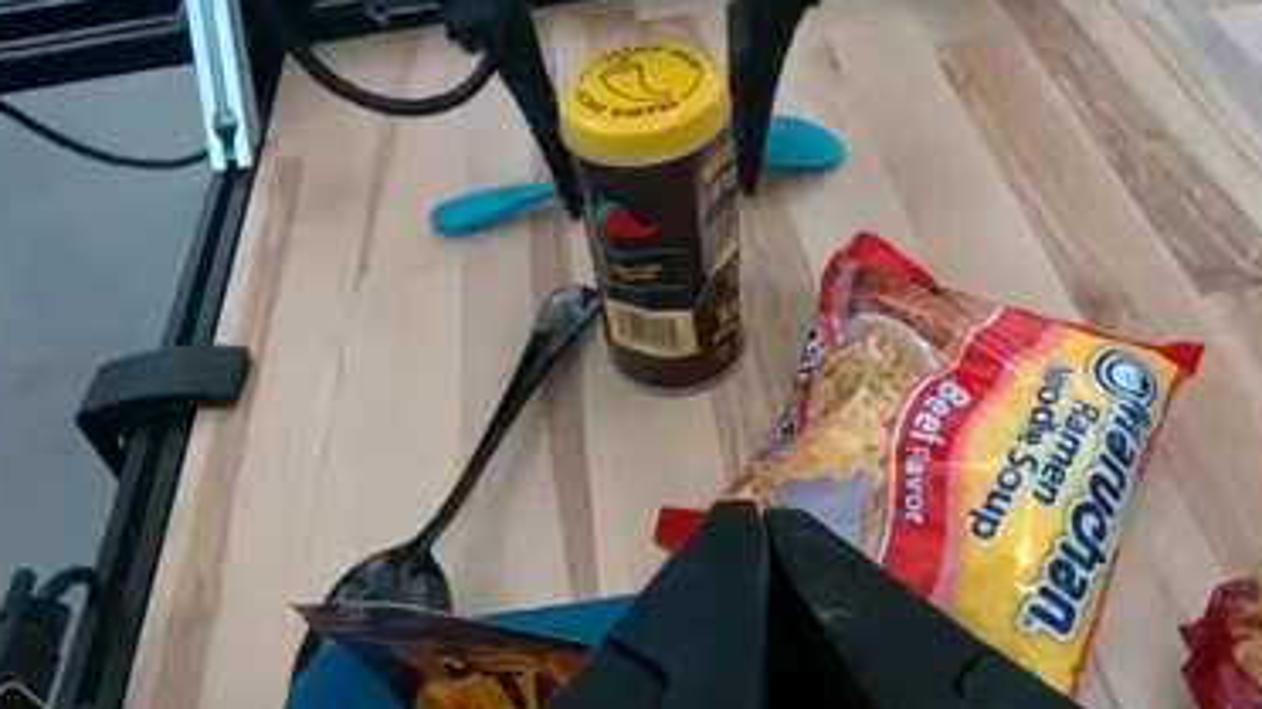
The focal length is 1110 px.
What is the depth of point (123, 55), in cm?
58.7
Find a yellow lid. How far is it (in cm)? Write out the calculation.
Position in the image: (642, 106)
Opposite edges: (561, 103), (727, 103)
Apparent span = 727 − 561 = 166 px
Actual span ≈ 4.8 cm
Distance = focal length × actual span / apparent span = 1110 × 4.8 / 166 = 32.1 cm
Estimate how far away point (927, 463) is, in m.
0.30
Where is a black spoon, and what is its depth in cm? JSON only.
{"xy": [402, 575], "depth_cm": 31.7}
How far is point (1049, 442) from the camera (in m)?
0.30
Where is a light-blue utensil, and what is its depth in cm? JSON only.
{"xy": [802, 140], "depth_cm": 46.5}
